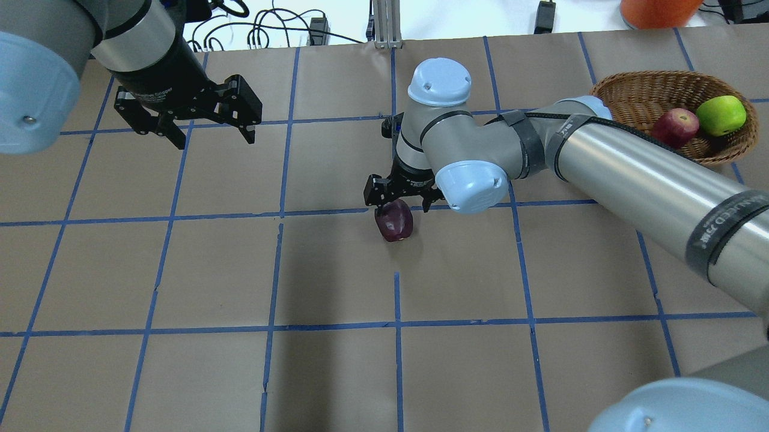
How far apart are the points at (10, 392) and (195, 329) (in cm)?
34.3
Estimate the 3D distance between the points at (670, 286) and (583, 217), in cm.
19.7
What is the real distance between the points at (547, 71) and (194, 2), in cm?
83.1
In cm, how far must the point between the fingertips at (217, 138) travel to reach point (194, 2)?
16.8
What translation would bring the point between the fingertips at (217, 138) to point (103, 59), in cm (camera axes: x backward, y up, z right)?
18.7, 3.4, -2.2
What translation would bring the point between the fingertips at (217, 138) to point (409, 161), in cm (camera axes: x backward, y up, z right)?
-7.7, -2.0, 25.5
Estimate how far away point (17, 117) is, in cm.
23.8
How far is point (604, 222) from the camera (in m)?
0.85
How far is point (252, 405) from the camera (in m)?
0.74
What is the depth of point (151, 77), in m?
0.39
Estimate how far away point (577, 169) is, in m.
0.45
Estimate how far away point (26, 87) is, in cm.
23.8
